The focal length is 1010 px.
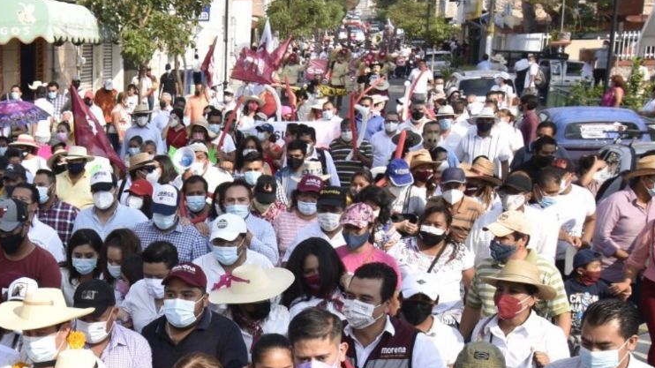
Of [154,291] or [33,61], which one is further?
[33,61]

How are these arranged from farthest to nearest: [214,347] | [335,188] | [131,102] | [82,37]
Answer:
[82,37] → [131,102] → [335,188] → [214,347]

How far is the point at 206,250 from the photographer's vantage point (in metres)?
7.39

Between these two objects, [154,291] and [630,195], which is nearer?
[154,291]

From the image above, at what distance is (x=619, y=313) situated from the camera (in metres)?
4.46

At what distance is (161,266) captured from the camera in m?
6.12

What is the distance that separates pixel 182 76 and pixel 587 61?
52.0ft

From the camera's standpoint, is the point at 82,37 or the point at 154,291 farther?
the point at 82,37

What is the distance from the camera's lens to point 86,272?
6789 mm

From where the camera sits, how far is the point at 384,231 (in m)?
7.90

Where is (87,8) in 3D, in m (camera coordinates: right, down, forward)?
(-6.15, -4.51, 25.88)

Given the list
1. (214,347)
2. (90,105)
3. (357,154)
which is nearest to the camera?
(214,347)

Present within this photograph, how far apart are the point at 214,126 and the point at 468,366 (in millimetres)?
8712

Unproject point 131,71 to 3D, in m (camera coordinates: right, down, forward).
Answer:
(-6.73, -3.84, 34.55)

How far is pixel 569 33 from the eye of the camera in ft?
136

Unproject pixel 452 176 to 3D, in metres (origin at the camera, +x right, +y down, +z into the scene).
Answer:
(1.04, -0.07, 8.43)

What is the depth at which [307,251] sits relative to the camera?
587cm

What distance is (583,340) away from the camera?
449 centimetres

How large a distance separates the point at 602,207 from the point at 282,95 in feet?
64.1

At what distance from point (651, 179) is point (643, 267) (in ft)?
3.44

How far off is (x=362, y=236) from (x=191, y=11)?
66.9ft

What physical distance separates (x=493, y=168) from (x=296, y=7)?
39.9m

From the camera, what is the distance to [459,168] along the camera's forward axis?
858 cm
